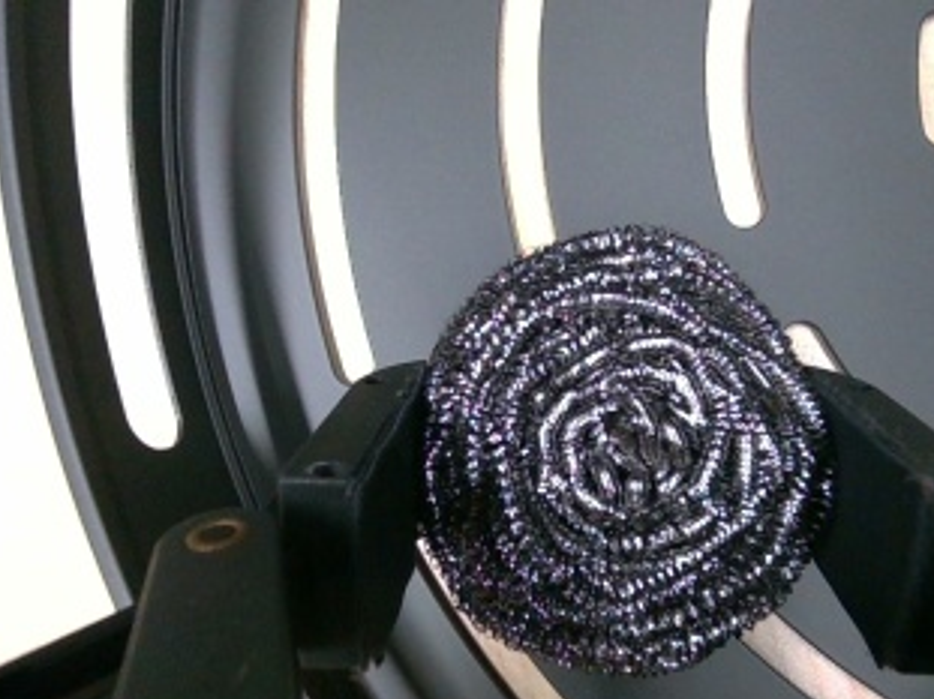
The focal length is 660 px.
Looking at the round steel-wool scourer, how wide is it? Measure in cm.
4.6cm
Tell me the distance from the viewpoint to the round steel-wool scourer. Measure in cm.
7.1cm
